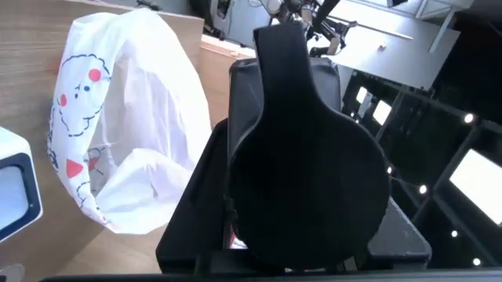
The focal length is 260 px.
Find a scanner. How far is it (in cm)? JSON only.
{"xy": [16, 193], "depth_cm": 27.6}
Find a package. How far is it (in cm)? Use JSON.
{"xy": [161, 184], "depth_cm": 48.8}
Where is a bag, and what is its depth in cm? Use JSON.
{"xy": [132, 157], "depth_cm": 48.2}
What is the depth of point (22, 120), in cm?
32.1
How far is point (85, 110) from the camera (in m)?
0.296
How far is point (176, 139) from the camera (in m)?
0.477
